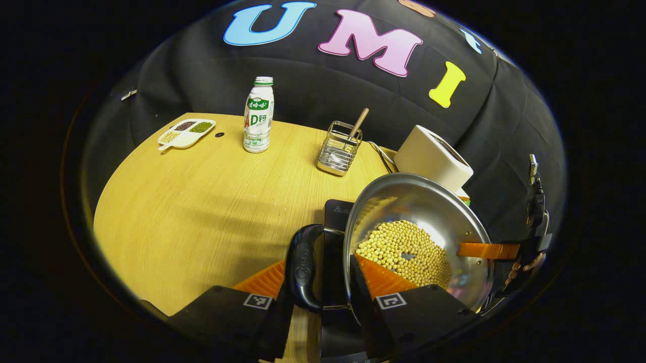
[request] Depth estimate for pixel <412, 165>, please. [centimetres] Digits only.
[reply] 37.9
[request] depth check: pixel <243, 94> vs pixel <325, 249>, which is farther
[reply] pixel <243, 94>
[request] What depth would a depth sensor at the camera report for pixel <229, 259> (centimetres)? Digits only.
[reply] 17.3
